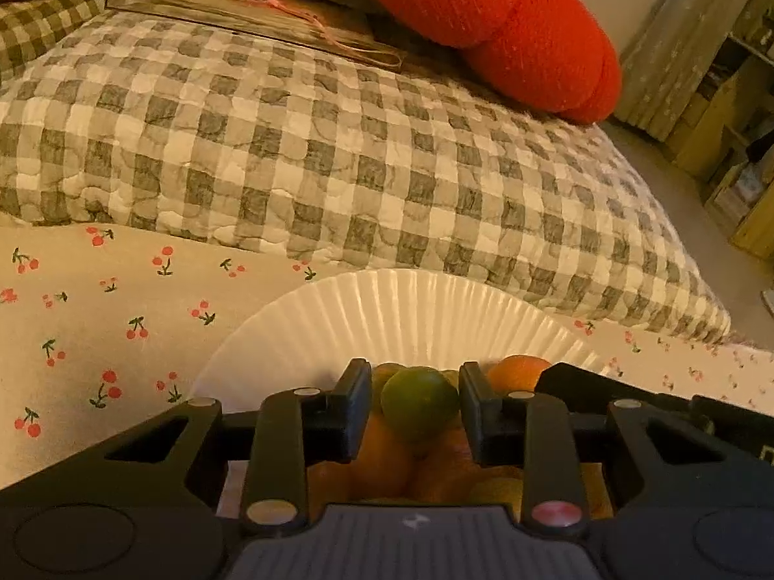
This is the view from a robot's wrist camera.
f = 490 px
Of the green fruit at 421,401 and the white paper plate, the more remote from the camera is the white paper plate.
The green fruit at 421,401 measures 1.1in across.
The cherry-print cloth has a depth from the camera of 6.8in.
